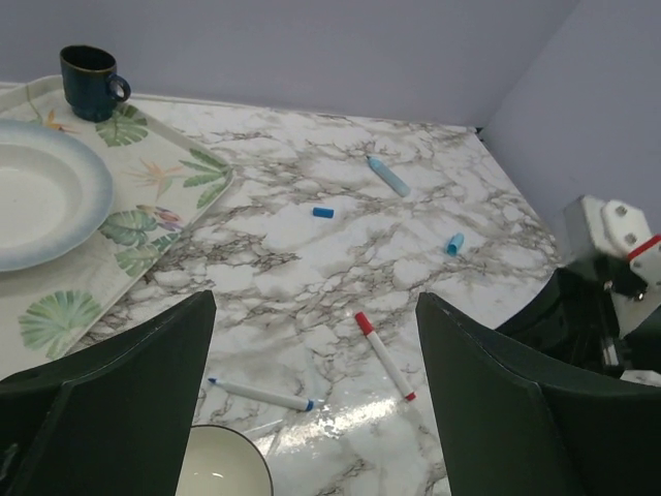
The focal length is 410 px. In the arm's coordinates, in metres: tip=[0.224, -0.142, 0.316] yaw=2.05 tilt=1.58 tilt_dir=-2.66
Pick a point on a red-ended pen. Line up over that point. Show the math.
Red-ended pen: at (384, 357)
Going straight down, the gripper lands at: (218, 465)
Error right in the picture ~ 0.180 m
Error up in the picture ~ 0.143 m
Picture right, in the arm's axes = (cos(yaw), sin(yaw)) = (cos(2.05), sin(2.05)) = (-0.461, 0.887)
Picture up, in the arm's axes = (-sin(yaw), cos(yaw)) = (-0.887, -0.461)
Move = error right * picture right + error up * picture up = 0.180 * (-0.461, 0.887) + 0.143 * (-0.887, -0.461) = (-0.210, 0.094) m
Target = tip + move = (0.224, -0.142) + (-0.210, 0.094) = (0.014, -0.048) m
Distance to move = sqrt((-0.210)**2 + 0.094**2) = 0.230 m
Lined up before the move (within 0.02 m)? 0.230 >= 0.02, so no
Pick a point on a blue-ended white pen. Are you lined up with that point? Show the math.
Blue-ended white pen: at (258, 394)
Going straight down, the gripper lands at: (218, 465)
Error right in the picture ~ 0.032 m
Error up in the picture ~ 0.078 m
Picture right, in the arm's axes = (cos(yaw), sin(yaw)) = (cos(2.05), sin(2.05)) = (-0.461, 0.887)
Picture up, in the arm's axes = (-sin(yaw), cos(yaw)) = (-0.887, -0.461)
Move = error right * picture right + error up * picture up = 0.032 * (-0.461, 0.887) + 0.078 * (-0.887, -0.461) = (-0.084, -0.008) m
Target = tip + move = (0.224, -0.142) + (-0.084, -0.008) = (0.140, -0.150) m
Distance to move = sqrt((-0.084)**2 + (-0.008)**2) = 0.084 m
Lined up (within 0.02 m)? 0.084 >= 0.02, so no
